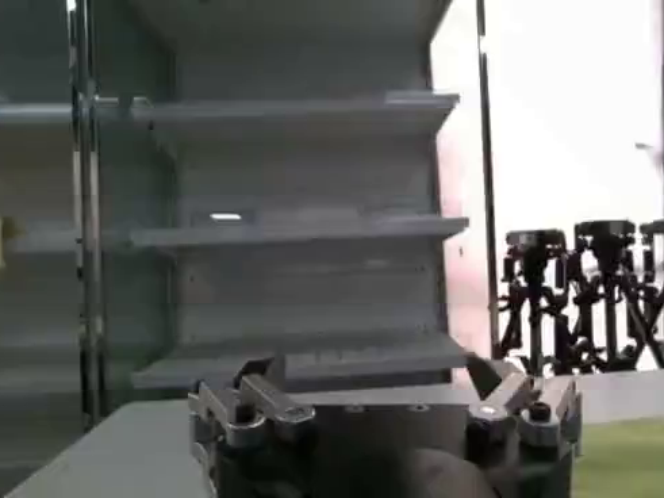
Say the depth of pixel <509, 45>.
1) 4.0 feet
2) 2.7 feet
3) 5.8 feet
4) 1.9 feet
3)
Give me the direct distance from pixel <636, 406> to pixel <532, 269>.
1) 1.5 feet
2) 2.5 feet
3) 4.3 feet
2)
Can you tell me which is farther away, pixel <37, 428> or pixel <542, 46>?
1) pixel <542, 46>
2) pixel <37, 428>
1)
